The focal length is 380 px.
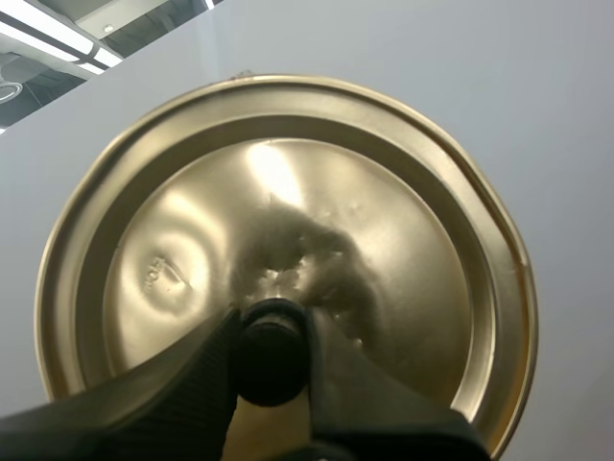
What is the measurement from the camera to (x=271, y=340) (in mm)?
107

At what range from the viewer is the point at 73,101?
42.1cm

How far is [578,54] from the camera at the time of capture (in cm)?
38.3

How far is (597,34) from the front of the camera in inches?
15.08

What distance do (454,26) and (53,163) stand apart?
46.5cm

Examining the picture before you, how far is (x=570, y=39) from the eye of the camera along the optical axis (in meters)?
0.38

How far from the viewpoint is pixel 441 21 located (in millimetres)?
397

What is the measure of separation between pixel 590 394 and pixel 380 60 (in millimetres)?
401

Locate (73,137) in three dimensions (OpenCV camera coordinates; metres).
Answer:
(-0.268, -0.098, 0.417)

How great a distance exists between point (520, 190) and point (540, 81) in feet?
0.38

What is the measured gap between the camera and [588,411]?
0.37 metres

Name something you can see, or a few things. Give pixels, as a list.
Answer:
- gold lid [288,230]

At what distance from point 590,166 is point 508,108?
9.9 centimetres

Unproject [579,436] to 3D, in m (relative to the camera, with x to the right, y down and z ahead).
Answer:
(0.264, 0.208, 0.367)

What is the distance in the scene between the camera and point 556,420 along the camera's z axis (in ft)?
1.21
